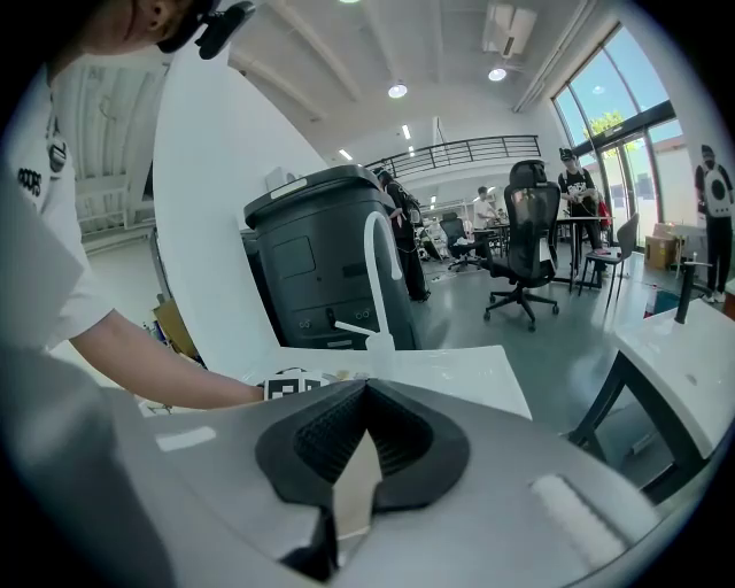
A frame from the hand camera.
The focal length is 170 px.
The Euclidean distance from the dark bin located at (327, 264) to the spot at (315, 326) measures 236 mm.
Of the spot at (346, 218) and the spot at (315, 326), nearest the camera position is the spot at (346, 218).
The real-world distance between the spot at (346, 218) and the spot at (513, 331) is approximately 1427 mm.
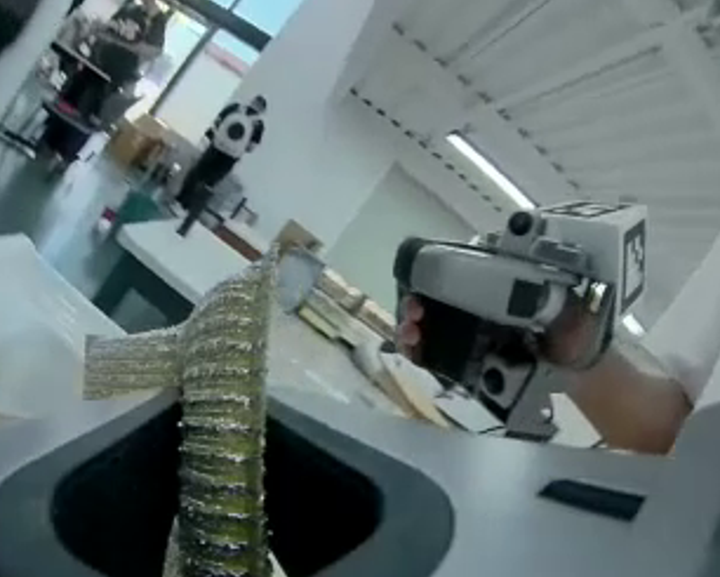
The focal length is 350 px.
The Euclidean distance from the spot at (405, 31) to the spot at (387, 203) measures 2498 mm.
Of the spot at (464, 34) and the spot at (335, 194), nearest the camera position is the spot at (464, 34).
The real-world distance between the spot at (335, 194) and the spot at (464, 34) is approximately 2718 mm.
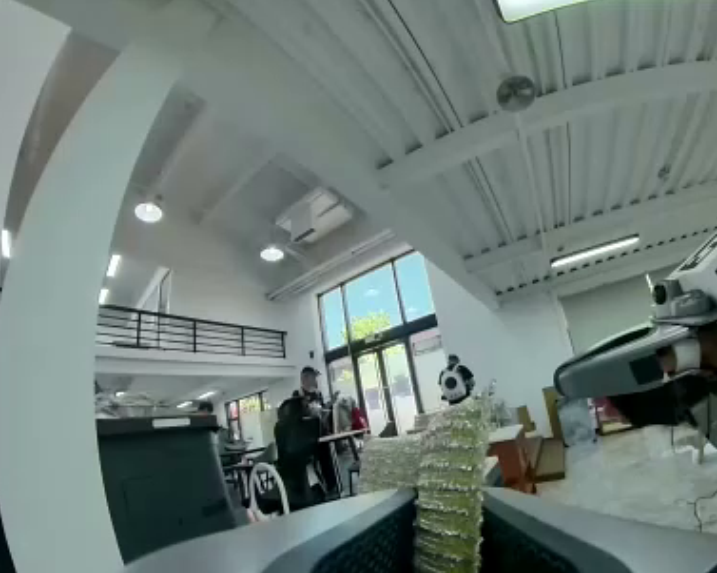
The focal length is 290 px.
The Euclidean distance from the scrubber located at (451, 562) to the spot at (664, 126) measures 3049 mm.
Of the scrubber located at (451, 562) and the spot at (664, 126), nearest the camera position is the scrubber located at (451, 562).
The real-world distance between the spot at (307, 122) and the spot at (537, 318) is approximately 4571 mm.
